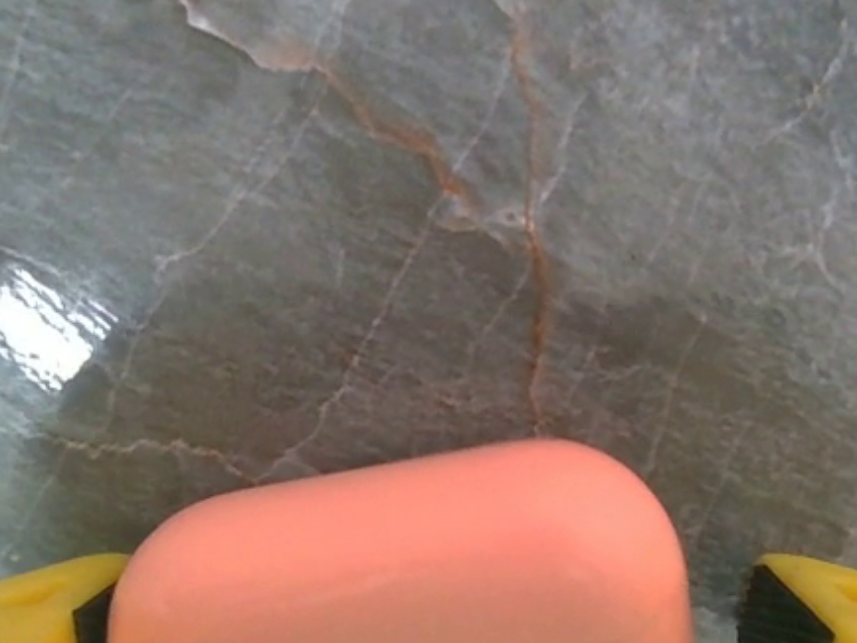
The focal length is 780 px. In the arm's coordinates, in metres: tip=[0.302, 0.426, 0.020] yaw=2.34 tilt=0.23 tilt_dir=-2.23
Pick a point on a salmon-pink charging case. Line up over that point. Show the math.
Salmon-pink charging case: at (472, 612)
Where the gripper would land: (446, 589)
Gap right in the picture ≈ 0.003 m
Gap up in the picture ≈ 0.011 m, ignoring height (the point only appears below the landing spot because of the viewpoint)
Picture right, in the arm's axes = (cos(yaw), sin(yaw)) = (cos(2.34), sin(2.34)) = (-0.696, 0.718)
Picture up, in the arm's axes = (-sin(yaw), cos(yaw)) = (-0.718, -0.696)
Move = gap right × picture right + gap up × picture up = 0.003 × (-0.696, 0.718) + 0.011 × (-0.718, -0.696) = (-0.010, -0.006) m
Goal = tip + move = (0.302, 0.426) + (-0.010, -0.006) = (0.292, 0.420) m
Distance to move = √((-0.010)² + (-0.006)²) = 0.012 m
Lined up before the move (within 0.02 m)? 0.012 < 0.02, so yes
